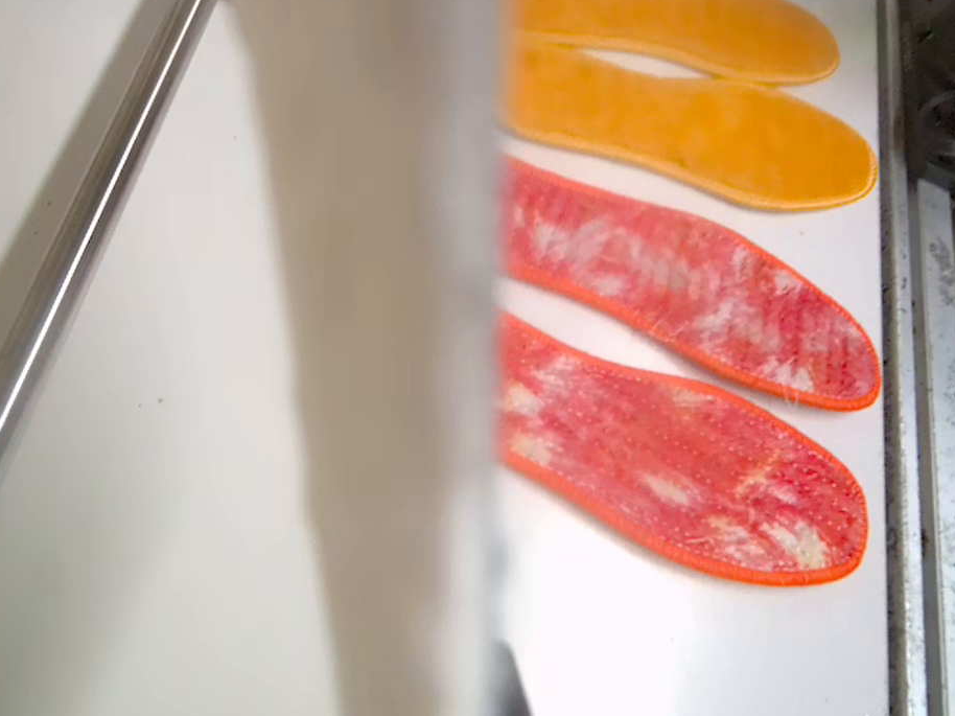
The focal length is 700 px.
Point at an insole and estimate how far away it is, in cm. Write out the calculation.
Location: (662, 454)
Endpoints: (500, 404), (866, 536)
Span in the image = sqrt((866 - 500)^2 + (536 - 404)^2) = 389 px
True span ≈ 16.8 cm
Depth = focal length * true span / span in the image = 700 * 16.8 / 389 = 30.2 cm
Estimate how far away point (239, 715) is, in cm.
22.1
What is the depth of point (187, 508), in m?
0.241
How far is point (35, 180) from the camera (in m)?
0.273
